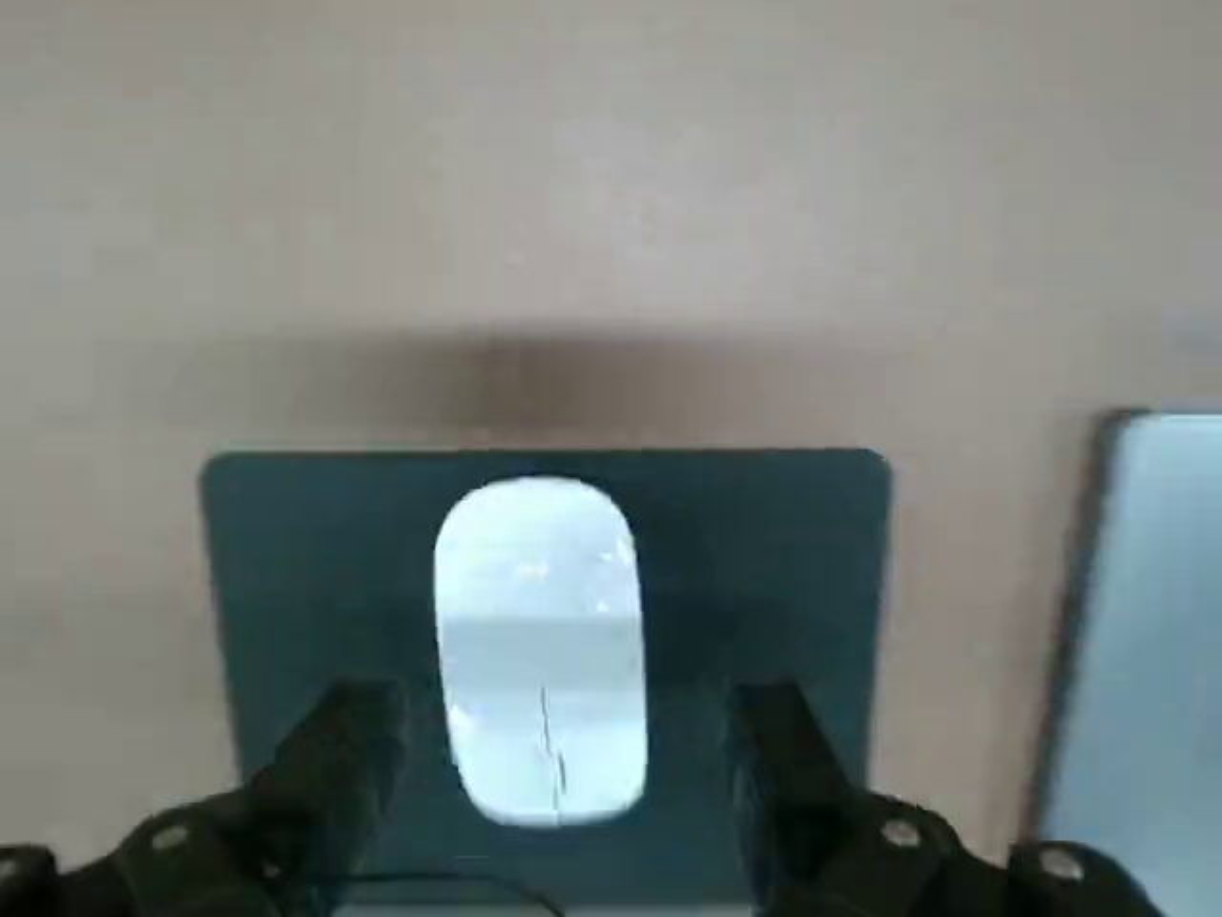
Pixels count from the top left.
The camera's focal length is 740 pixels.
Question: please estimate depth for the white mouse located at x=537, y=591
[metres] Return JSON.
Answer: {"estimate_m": 0.205}

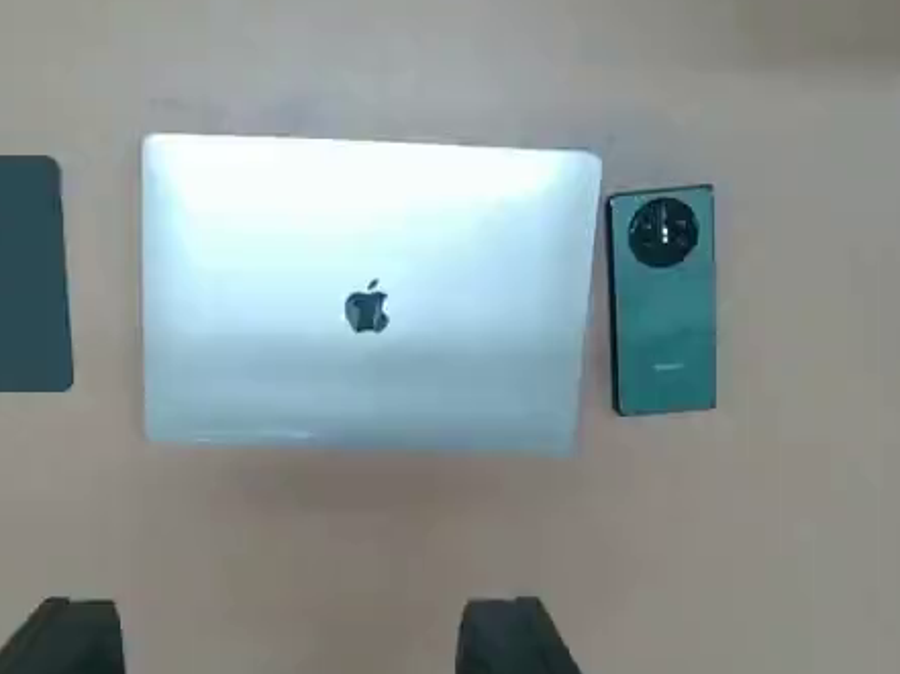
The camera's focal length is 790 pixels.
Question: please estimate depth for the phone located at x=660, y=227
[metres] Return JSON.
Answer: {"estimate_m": 0.535}

